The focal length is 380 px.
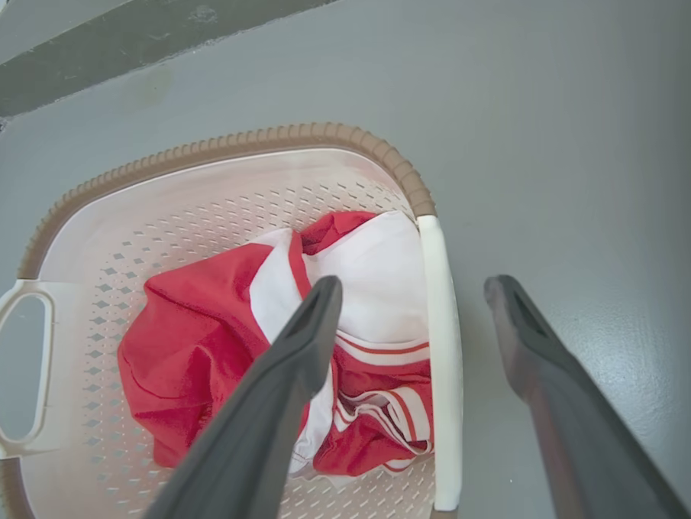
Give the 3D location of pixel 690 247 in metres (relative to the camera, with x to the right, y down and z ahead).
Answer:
(0.228, -0.008, 0.213)

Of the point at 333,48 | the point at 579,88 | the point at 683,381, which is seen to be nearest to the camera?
the point at 683,381

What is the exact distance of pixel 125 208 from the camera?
269 millimetres

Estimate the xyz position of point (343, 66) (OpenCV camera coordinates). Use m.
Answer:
(-0.001, -0.189, 0.365)

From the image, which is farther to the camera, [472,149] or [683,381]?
[472,149]

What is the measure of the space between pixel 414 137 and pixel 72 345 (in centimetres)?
30.0

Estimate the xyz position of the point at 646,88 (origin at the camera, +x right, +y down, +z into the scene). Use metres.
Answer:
(0.221, -0.127, 0.240)

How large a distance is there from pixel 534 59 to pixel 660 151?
0.12 m

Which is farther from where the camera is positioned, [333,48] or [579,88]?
[333,48]

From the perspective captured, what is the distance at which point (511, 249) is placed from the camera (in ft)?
0.88

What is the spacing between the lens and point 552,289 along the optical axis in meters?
0.25

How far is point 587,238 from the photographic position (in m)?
0.24

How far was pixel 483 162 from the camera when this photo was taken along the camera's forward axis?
0.945ft

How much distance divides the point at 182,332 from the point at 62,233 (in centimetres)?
10.0

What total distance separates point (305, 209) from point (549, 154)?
188 millimetres

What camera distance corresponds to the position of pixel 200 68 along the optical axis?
44.2cm

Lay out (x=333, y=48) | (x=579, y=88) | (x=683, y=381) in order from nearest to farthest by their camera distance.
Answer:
1. (x=683, y=381)
2. (x=579, y=88)
3. (x=333, y=48)

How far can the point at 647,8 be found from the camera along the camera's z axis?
251 mm

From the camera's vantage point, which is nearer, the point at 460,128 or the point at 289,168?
the point at 289,168

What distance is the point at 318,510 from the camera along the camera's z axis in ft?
0.79

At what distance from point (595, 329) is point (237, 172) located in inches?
10.02

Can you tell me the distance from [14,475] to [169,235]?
174 mm

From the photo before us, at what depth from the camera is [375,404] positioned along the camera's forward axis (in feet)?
0.78
